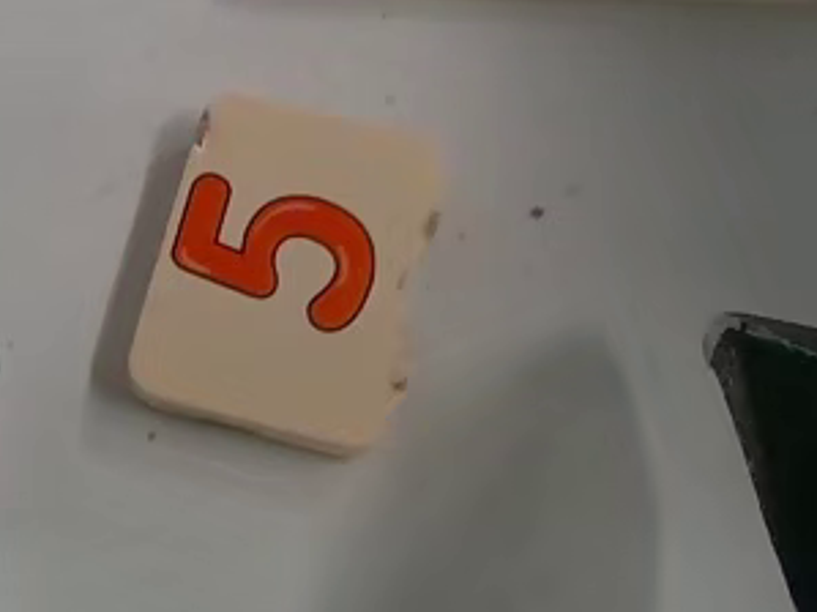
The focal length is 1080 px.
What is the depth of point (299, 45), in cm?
12.9
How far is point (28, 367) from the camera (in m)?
0.112
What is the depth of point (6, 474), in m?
0.107
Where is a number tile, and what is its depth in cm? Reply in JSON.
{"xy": [269, 334], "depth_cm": 11.1}
